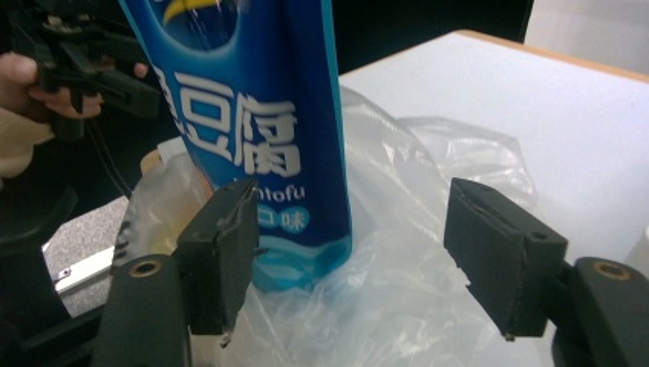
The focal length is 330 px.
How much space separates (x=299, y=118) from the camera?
129 mm

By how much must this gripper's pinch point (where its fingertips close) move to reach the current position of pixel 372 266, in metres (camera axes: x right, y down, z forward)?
(0.027, 0.055, 0.133)

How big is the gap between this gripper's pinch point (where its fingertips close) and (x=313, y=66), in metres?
0.049

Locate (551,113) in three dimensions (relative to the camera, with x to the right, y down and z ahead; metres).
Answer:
(0.245, -0.074, 0.354)

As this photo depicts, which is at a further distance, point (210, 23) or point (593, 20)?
point (593, 20)

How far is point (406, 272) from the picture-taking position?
0.790 ft

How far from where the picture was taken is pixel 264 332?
0.713 feet

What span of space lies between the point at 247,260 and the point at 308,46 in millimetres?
72

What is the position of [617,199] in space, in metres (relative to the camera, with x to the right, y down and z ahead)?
(0.233, 0.013, 0.261)

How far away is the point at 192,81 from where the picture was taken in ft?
0.510

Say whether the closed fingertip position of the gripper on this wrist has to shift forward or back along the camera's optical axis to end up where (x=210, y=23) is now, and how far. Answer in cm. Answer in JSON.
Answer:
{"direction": "forward", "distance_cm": 2.4}

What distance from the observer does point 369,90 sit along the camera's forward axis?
1.477 feet

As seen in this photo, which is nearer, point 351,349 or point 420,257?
point 351,349

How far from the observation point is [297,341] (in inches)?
8.33

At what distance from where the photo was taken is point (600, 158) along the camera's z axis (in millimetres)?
297

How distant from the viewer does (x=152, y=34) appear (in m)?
0.156

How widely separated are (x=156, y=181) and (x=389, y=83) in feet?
1.086

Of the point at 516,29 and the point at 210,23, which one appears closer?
the point at 210,23

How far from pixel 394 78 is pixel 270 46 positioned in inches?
15.01

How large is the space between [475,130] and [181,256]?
349 mm

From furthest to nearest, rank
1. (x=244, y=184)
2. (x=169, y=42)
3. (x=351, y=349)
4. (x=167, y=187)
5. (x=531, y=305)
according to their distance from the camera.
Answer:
(x=167, y=187)
(x=351, y=349)
(x=169, y=42)
(x=244, y=184)
(x=531, y=305)

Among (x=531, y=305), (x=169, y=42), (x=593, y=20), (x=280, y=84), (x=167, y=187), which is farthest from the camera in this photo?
(x=593, y=20)

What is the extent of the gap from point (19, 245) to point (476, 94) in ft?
1.656

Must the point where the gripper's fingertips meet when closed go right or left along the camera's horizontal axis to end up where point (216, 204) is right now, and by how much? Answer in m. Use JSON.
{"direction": "left", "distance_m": 0.036}

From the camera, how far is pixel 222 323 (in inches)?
2.82

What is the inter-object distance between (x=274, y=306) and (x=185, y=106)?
0.467ft

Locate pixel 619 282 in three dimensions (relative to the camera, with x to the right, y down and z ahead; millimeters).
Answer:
(53, 18, 59)
